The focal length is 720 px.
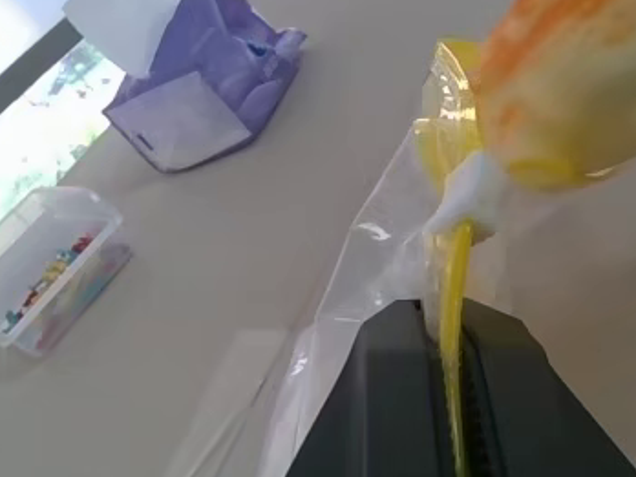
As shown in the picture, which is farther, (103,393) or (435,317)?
(103,393)

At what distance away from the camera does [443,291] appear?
0.09 m

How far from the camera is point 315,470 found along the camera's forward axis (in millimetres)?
67

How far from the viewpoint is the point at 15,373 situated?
0.43 m

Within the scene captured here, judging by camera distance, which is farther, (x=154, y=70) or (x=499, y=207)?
(x=154, y=70)

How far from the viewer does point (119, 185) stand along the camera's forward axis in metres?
0.56

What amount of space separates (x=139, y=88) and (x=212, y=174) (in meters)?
0.07

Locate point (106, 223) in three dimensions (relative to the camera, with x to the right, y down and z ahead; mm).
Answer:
(-127, -8, 446)

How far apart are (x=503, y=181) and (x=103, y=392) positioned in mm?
293

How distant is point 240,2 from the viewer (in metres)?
0.50

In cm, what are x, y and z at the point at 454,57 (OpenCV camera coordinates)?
(2.5, -3.4, 13.5)

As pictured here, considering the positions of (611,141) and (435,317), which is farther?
(611,141)

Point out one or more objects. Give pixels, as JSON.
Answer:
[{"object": "clear plastic bag", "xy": [348, 298]}]

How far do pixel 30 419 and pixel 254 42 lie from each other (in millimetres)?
270

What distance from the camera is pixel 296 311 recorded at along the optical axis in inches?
12.15

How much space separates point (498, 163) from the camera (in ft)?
0.36

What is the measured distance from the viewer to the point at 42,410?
1.243 feet

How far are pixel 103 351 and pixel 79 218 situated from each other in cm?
12.4
